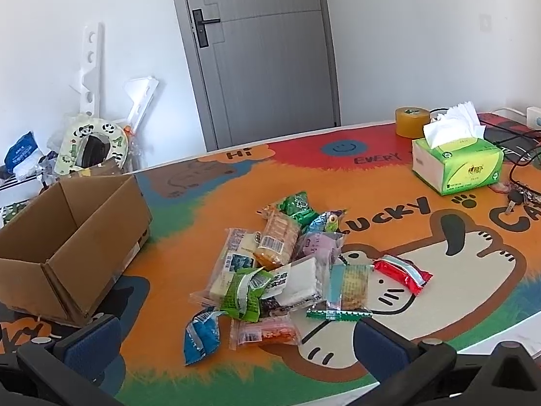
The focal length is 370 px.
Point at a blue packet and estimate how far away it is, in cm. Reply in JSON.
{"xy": [201, 339], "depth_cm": 32.5}
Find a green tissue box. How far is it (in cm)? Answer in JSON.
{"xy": [457, 164], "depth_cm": 45.7}
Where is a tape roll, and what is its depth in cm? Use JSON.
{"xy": [410, 121], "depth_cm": 67.9}
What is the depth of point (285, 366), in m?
0.31
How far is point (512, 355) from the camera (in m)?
0.07
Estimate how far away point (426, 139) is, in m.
0.50
